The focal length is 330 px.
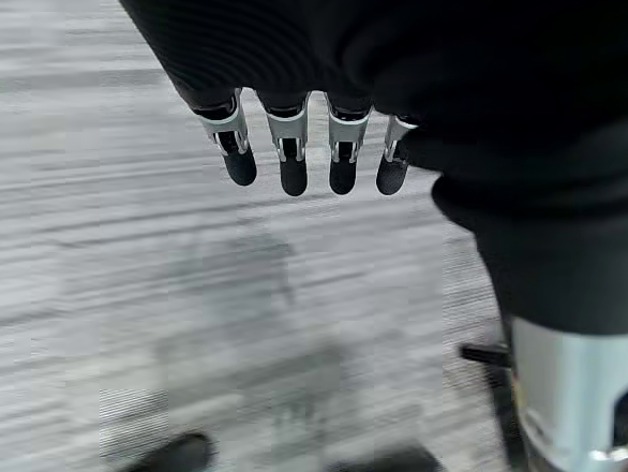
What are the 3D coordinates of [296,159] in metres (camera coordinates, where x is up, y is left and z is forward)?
(0.038, 0.009, 0.168)

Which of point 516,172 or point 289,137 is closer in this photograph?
point 516,172

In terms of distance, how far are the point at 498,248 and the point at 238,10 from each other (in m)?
0.070

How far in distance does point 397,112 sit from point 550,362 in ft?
0.236

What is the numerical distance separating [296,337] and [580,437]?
0.485 meters

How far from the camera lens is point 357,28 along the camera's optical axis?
5.5 cm

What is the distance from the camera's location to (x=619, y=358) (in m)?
0.076

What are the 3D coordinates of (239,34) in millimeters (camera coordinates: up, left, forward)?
(38, 14, 66)

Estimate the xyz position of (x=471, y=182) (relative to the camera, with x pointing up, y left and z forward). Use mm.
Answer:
(11, -31, 68)

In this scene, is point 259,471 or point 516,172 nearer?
point 516,172

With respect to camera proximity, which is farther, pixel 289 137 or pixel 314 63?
pixel 289 137

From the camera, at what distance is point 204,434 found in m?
0.498

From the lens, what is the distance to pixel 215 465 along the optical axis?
0.494 metres

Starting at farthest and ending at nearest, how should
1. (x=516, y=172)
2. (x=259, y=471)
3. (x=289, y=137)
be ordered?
1. (x=259, y=471)
2. (x=289, y=137)
3. (x=516, y=172)

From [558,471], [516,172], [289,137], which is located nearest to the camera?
[516,172]

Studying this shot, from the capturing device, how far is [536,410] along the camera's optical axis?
0.314ft

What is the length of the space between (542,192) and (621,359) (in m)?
0.050

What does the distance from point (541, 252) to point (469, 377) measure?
2.138ft

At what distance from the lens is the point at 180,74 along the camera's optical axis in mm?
80

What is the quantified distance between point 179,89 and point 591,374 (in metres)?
0.125

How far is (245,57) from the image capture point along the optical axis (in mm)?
71

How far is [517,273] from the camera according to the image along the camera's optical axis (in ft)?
0.249

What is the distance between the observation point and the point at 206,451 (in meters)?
0.495
